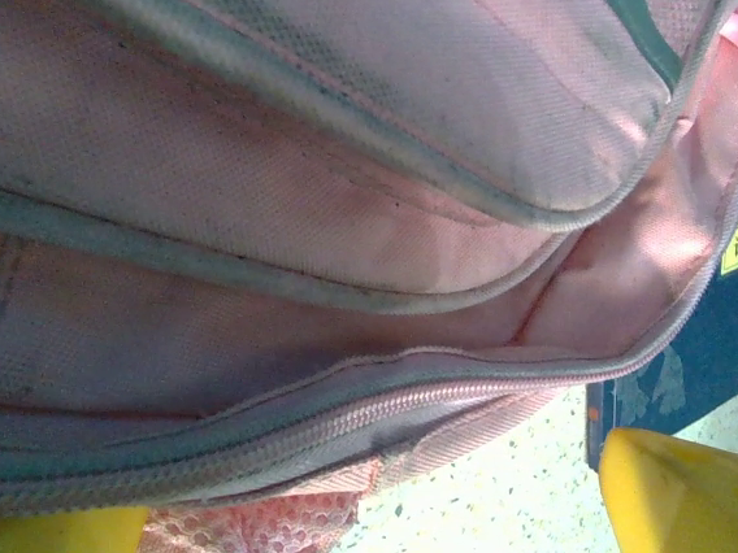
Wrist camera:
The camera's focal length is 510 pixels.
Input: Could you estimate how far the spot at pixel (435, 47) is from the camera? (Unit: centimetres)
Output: It's roughly 7.5 centimetres from the lens.
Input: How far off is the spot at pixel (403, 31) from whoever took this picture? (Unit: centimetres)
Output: Somewhere near 7.2 centimetres.
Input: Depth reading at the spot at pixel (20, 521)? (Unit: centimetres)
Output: I'd estimate 6.2 centimetres.
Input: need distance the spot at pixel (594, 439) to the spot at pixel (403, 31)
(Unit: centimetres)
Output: About 22.8 centimetres apart.
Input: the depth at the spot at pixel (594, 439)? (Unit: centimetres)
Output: That's 24.1 centimetres.
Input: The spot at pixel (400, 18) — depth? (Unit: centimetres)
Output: Around 7.1 centimetres.
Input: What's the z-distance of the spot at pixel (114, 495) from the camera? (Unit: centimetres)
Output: Roughly 6.7 centimetres from the viewpoint.
